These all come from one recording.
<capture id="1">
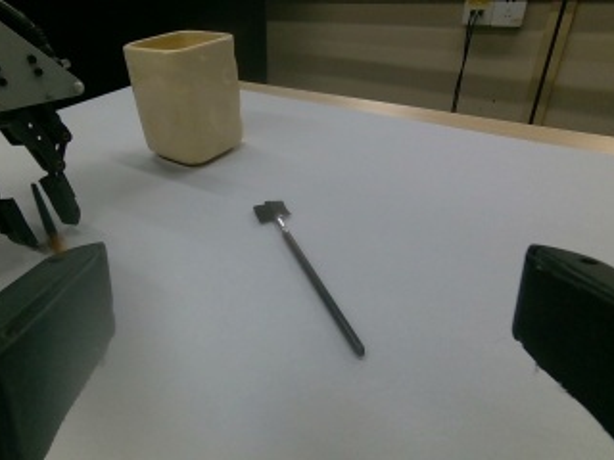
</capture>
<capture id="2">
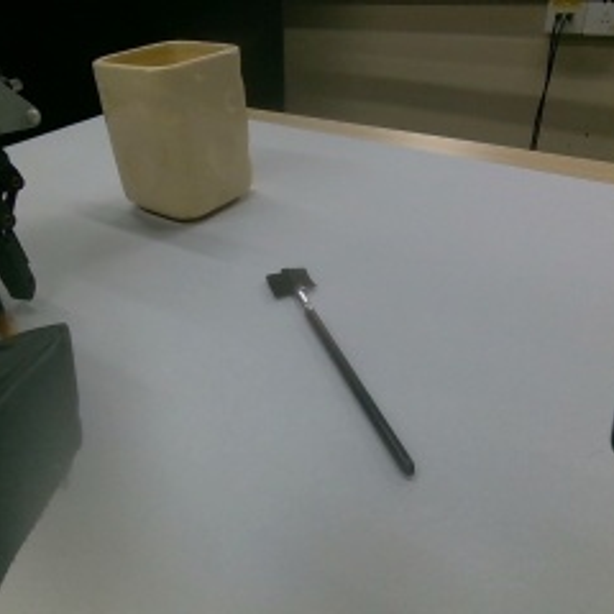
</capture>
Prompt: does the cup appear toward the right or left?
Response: left

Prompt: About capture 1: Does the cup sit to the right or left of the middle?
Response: left

